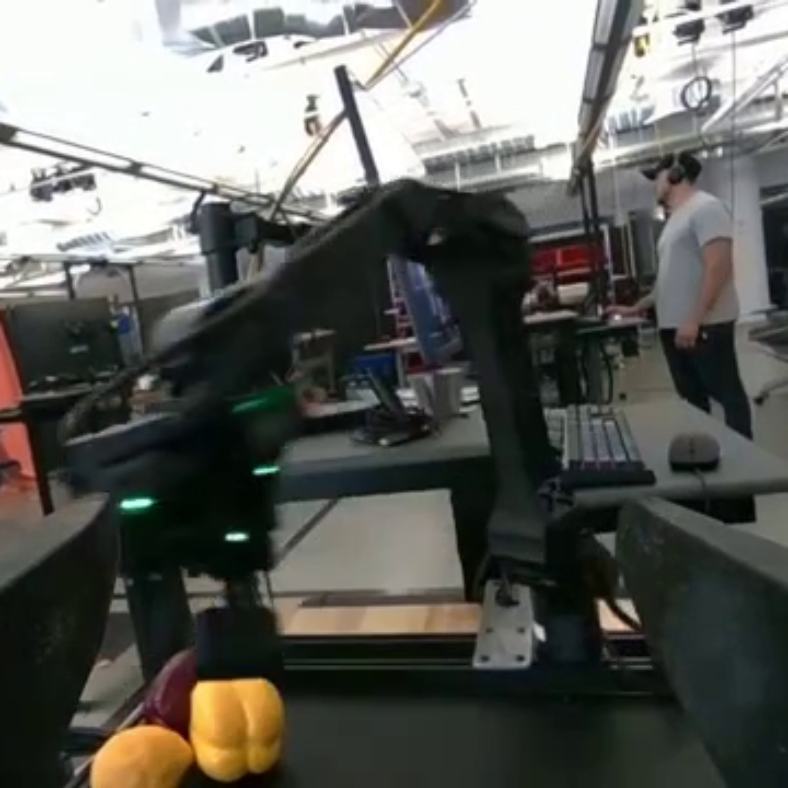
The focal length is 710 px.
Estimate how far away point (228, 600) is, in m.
0.466
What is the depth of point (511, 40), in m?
4.554
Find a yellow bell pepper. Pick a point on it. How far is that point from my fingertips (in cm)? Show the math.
Where the fingertips would meet: at (374, 524), depth ≈ 11.0 cm
Yellow bell pepper: at (237, 708), depth ≈ 54.1 cm
Forward = object depth - fingertip depth = 54.1 - 11.0 = 43.1 cm
Right of the fingertips ≈ -6.4 cm
Down from the fingertips ≈ 21.7 cm
Distance = √(forward² + right² + down²) = √(43.1² + (-6.4)² + 21.7²) = 48.7 cm
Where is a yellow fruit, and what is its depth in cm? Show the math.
Location: (143, 756)
Opposite edges: (97, 756), (191, 756)
Size in the image = 191 - 97 = 94 px
Physical size ≈ 7.1 cm
Distance = focal length · physical size / size in the image = 710 · 7.1 / 94 = 53.6 cm
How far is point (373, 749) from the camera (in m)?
0.564
